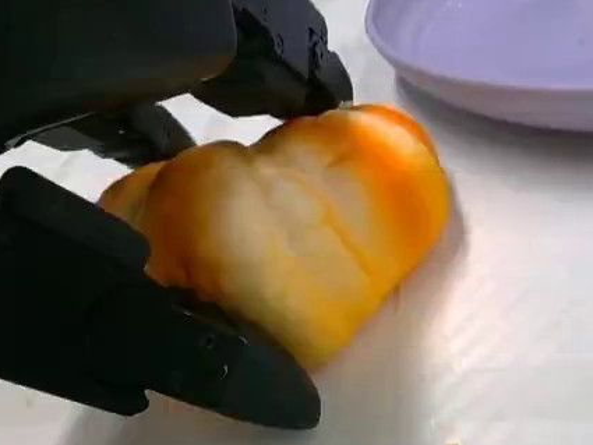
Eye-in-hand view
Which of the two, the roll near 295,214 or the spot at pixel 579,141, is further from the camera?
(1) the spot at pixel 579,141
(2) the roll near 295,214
(1)
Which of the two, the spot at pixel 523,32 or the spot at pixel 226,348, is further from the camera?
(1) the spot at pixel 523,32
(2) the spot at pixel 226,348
(1)
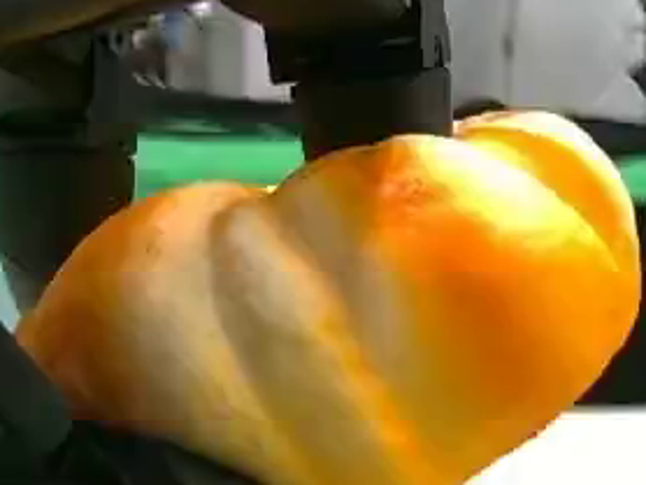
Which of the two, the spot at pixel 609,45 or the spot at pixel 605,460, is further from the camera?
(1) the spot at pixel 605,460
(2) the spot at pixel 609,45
(2)
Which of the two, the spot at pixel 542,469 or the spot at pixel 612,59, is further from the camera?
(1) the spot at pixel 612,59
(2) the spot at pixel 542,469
(1)
